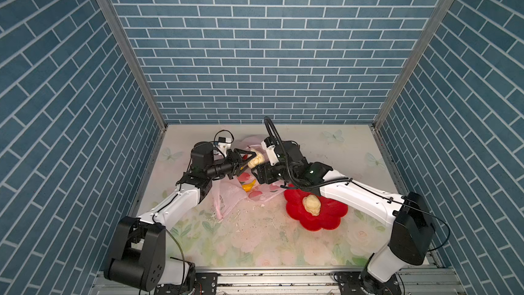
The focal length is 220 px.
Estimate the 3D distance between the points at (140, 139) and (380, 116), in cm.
122.4
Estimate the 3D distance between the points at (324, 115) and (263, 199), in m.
0.60
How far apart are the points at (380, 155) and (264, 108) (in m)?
0.64
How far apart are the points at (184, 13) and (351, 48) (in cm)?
67.8
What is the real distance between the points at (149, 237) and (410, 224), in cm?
50.3
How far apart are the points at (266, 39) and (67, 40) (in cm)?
65.0
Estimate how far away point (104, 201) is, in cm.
80.9
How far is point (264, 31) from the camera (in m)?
0.89
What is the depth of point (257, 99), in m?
1.14
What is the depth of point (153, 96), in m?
1.11
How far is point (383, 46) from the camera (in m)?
0.94
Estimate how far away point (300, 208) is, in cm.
92.0
